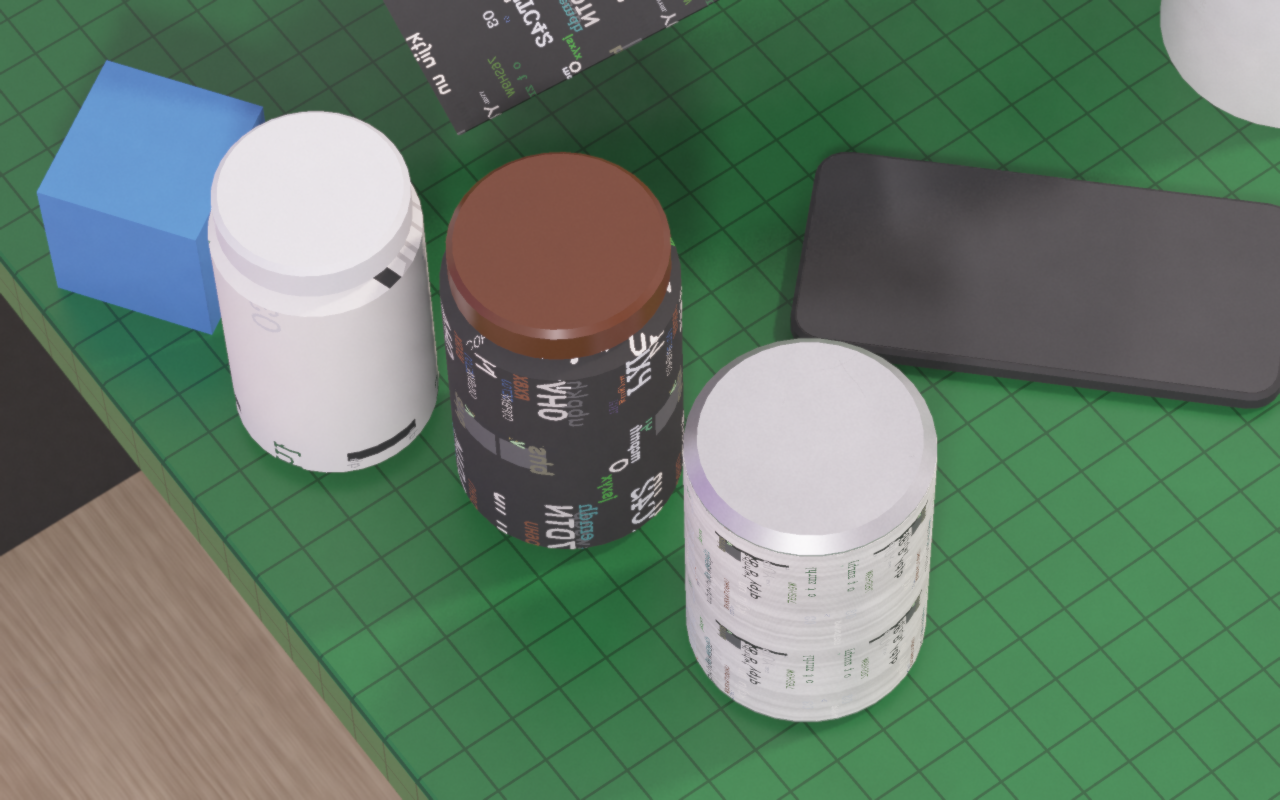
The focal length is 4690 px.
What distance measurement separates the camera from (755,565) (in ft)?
4.459

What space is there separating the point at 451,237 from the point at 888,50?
9.57 inches

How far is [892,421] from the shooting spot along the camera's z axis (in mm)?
1365

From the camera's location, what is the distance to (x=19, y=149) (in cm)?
155.7

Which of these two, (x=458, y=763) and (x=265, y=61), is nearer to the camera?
(x=458, y=763)

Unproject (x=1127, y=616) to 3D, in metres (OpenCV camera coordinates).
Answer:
(0.151, 0.067, 1.455)

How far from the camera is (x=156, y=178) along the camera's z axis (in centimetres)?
148.3

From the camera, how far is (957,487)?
1.481 meters

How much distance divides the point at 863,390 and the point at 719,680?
0.382 feet

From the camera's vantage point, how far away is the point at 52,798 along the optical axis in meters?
2.374

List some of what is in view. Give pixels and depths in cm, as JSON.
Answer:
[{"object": "block", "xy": [142, 194], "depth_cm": 148.0}, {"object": "phone", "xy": [1044, 279], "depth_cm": 151.2}]

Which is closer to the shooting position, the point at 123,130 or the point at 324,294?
the point at 324,294

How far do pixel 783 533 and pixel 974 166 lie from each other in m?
0.241

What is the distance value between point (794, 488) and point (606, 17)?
19.7cm

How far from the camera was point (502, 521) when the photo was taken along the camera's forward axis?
1.463m

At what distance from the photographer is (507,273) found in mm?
1377

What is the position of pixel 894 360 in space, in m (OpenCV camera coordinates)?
(0.082, -0.013, 1.503)
